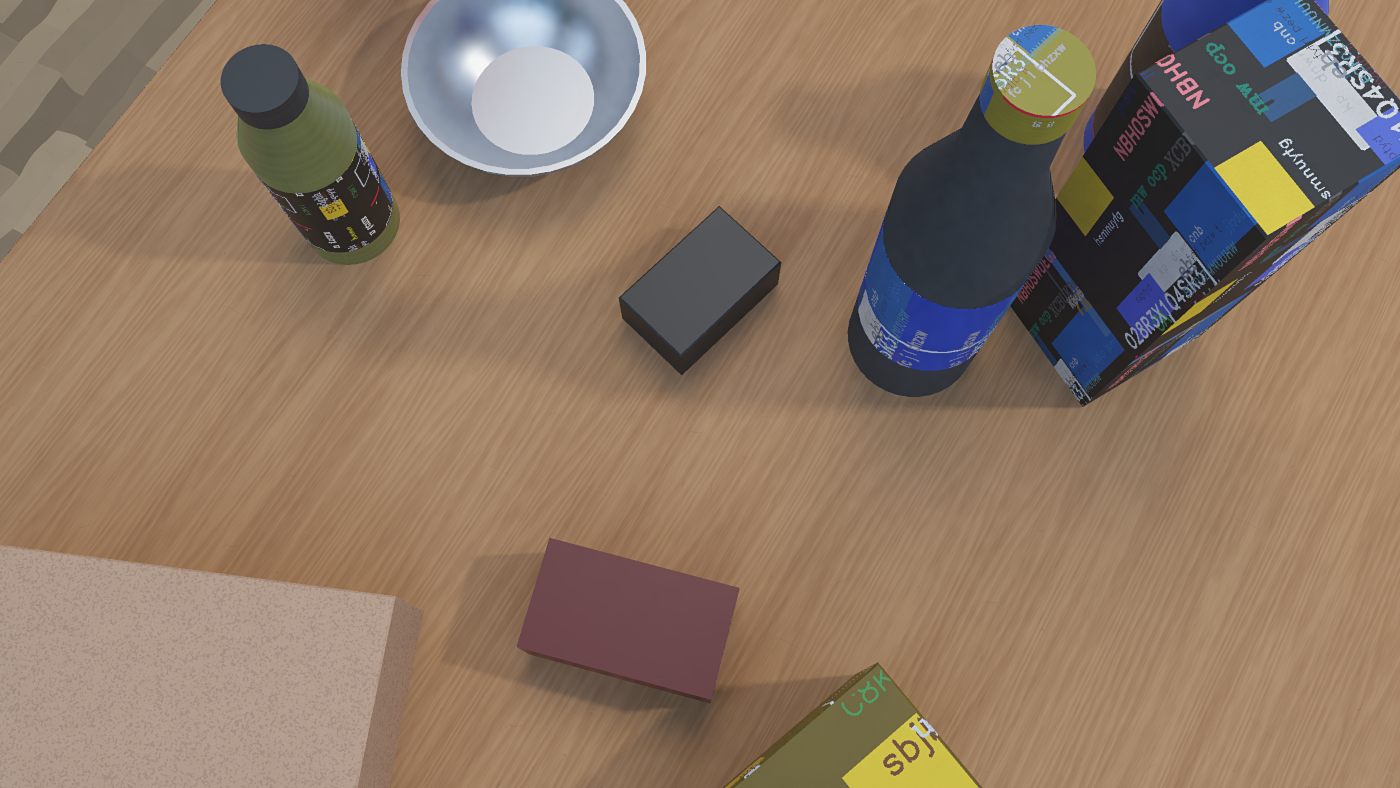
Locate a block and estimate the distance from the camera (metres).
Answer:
[629, 620], 0.495 metres

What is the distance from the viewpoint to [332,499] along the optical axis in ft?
1.796

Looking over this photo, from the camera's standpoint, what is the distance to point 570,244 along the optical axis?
584 millimetres

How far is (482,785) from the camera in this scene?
1.679ft

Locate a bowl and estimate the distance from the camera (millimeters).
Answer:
[523, 80], 605 millimeters

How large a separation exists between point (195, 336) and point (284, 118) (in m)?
0.151

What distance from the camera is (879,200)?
1.938ft

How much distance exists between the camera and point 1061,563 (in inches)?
21.22

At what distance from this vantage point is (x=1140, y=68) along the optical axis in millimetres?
523

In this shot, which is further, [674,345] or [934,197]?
[674,345]

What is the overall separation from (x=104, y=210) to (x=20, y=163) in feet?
3.826

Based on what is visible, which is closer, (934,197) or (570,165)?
(934,197)

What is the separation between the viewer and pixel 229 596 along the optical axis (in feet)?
1.583

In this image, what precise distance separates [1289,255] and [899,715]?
0.232 metres

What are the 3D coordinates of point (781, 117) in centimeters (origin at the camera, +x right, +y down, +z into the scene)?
(4.1, -13.9, 60.4)

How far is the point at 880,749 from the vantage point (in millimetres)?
447

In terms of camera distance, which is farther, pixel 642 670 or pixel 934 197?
pixel 642 670

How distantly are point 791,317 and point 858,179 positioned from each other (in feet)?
0.264

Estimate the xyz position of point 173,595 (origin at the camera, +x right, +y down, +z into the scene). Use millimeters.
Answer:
(-211, 81, 483)
